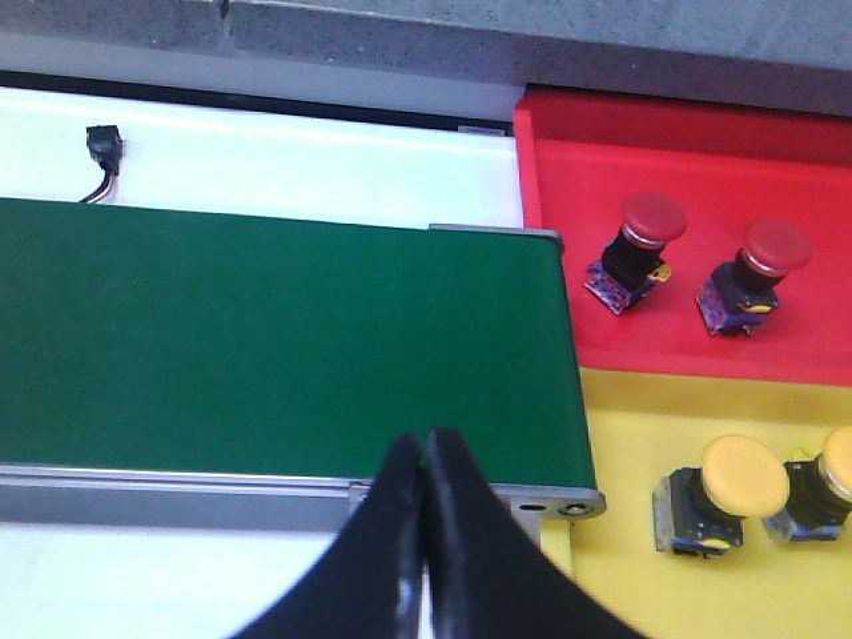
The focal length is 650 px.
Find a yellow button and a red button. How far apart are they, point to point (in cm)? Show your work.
Yellow button: at (743, 478), depth: about 28.9 cm
Red button: at (655, 216), depth: about 38.3 cm
Gap in the image plane: about 12.7 cm
Depth gap = 38.3 - 28.9 = 9.4 cm
Straight-line distance = sqrt(gap in the image plane^2 + depth gap^2) = sqrt(12.7^2 + 9.4^2) = 15.8 cm
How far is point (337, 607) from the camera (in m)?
0.065
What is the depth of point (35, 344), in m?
0.302
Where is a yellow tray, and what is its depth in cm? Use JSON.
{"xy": [652, 422], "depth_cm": 38.6}
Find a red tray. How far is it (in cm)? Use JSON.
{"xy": [738, 167], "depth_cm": 53.4}
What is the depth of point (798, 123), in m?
0.514
